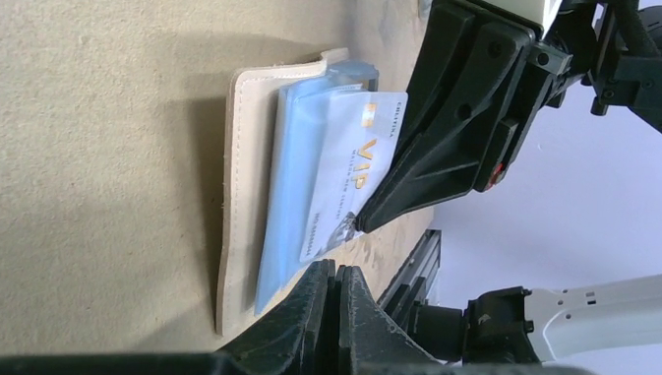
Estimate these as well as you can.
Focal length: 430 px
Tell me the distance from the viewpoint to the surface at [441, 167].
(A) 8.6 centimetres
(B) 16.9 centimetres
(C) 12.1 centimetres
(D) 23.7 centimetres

(D)

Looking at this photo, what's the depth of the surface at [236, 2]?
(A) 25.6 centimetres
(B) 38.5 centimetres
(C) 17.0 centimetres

(C)

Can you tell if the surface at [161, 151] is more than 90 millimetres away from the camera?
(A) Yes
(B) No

(A)

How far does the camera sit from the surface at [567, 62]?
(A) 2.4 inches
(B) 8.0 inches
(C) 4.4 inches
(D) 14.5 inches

(B)

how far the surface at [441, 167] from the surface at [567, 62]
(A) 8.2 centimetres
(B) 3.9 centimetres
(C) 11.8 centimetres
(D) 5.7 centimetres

(A)

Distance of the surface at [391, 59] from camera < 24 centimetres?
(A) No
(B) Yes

(A)

